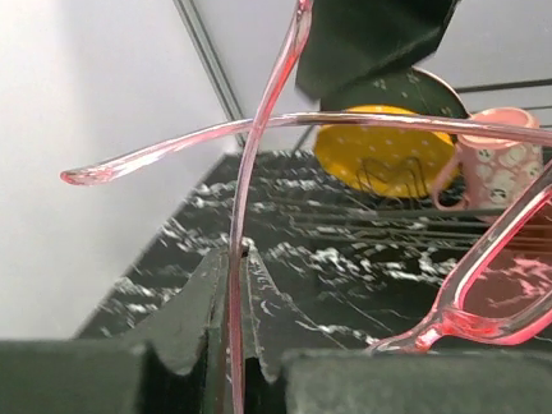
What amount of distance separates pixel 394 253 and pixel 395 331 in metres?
0.127

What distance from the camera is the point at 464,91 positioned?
2.726 feet

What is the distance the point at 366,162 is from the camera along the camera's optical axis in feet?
2.398

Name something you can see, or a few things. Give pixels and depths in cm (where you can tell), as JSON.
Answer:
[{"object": "patterned cup", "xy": [493, 151], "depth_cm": 57.6}, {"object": "yellow disc", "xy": [383, 151], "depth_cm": 70.2}, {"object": "lenses", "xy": [544, 262]}]

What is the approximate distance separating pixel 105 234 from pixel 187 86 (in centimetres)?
34.0

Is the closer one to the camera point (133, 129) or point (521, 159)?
point (521, 159)

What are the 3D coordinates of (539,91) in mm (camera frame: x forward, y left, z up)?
(784, -402, 177)

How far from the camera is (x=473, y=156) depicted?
1.960 ft

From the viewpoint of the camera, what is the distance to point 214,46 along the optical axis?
98.8cm

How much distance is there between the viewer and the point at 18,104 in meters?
0.678

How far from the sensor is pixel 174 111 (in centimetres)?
94.7

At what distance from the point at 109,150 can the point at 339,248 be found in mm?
413

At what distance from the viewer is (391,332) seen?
593 mm

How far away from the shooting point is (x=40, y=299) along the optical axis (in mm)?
729

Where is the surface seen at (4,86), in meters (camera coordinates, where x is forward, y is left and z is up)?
(0.658, 0.376, 0.167)

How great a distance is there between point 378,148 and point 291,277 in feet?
0.715

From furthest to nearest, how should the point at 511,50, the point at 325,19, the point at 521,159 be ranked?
the point at 511,50
the point at 521,159
the point at 325,19

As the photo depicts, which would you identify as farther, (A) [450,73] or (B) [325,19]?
(A) [450,73]
